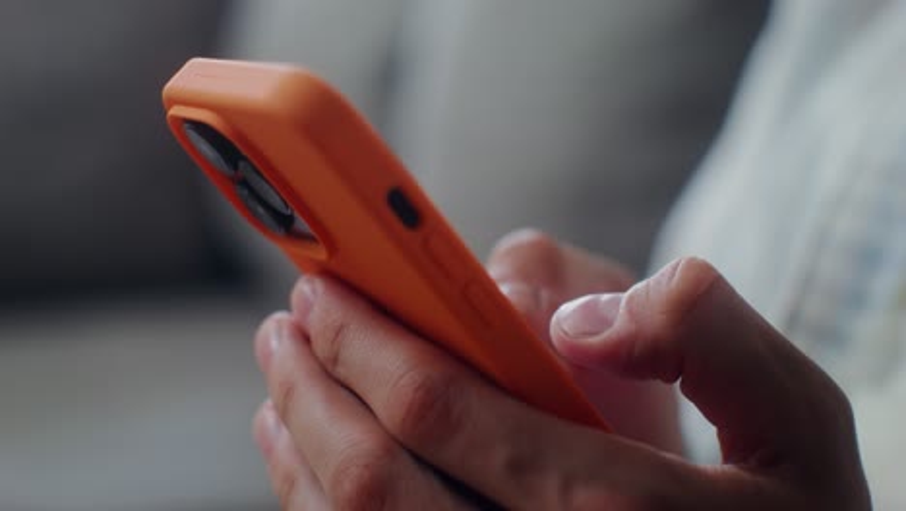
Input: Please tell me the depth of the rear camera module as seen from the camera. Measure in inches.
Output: Relative to the camera, the rear camera module sits at a depth of 15.6 in.
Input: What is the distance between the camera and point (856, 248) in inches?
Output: The camera is separated from point (856, 248) by 20.9 in.
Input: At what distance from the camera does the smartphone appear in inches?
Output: The smartphone is at a depth of 14.1 in.
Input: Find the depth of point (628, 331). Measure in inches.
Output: Point (628, 331) appears at a camera distance of 15.6 in.
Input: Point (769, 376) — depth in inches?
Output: Point (769, 376) appears at a camera distance of 15.5 in.
